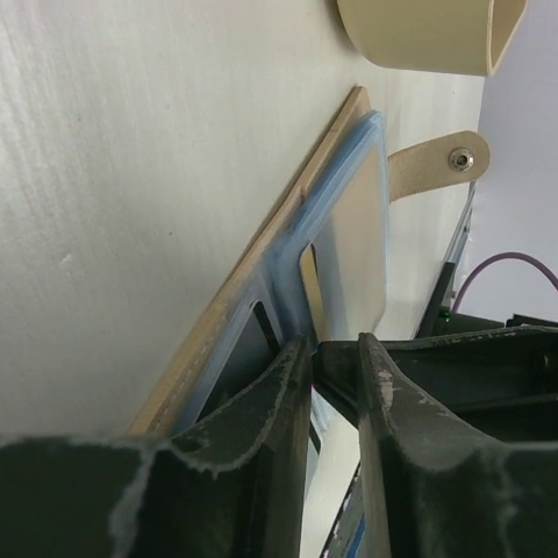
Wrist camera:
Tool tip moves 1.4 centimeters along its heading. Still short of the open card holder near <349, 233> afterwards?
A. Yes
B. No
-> A
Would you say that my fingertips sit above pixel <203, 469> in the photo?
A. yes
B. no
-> A
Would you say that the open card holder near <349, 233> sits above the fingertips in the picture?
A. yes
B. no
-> A
